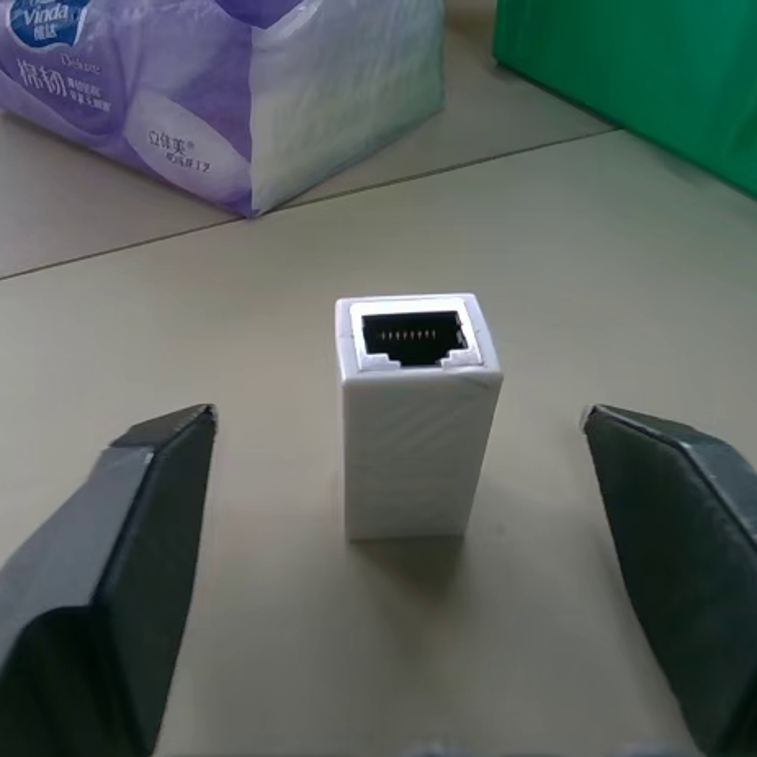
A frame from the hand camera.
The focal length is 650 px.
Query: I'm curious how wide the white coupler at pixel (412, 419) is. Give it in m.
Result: about 0.02 metres
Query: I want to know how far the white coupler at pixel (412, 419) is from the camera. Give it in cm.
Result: about 9 centimetres
